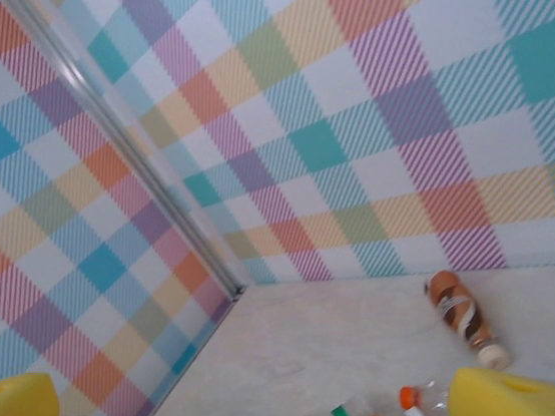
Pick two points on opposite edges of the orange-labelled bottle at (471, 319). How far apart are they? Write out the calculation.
Real size ≈ 4.2 cm
Edges: (455, 330), (481, 313)
Size in the image = √((481 - 455)² + (330 - 313)²) = 31 px
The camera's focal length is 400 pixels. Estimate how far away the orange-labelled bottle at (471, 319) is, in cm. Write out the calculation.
Distance from the camera = focal length × real size / size in the image = 400 × 4.2 / 31 = 54.2 cm
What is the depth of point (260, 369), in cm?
77.7
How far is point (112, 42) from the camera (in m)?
0.803
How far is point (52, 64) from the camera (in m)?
0.880
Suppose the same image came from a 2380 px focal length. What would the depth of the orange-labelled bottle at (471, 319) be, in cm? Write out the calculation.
Distance from the camera = focal length × real size / size in the image = 2380 × 4.2 / 31 = 322.5 cm
